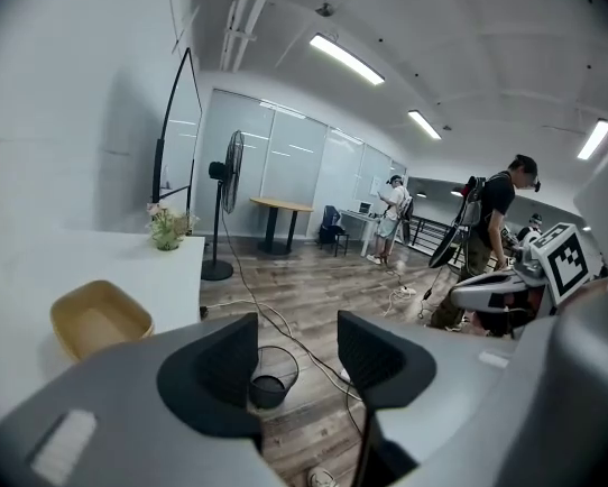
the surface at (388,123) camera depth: 3.560 metres.
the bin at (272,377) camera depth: 0.826 metres.
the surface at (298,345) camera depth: 1.091 metres.
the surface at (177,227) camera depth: 0.430 metres.
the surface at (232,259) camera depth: 2.052 metres.
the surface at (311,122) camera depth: 2.739 metres.
